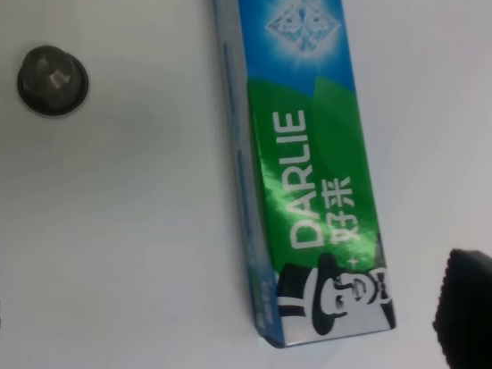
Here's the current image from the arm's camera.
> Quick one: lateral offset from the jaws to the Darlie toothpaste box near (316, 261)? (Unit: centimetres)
5.0 cm to the right.
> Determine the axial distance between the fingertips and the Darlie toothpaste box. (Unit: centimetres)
10.9 cm.
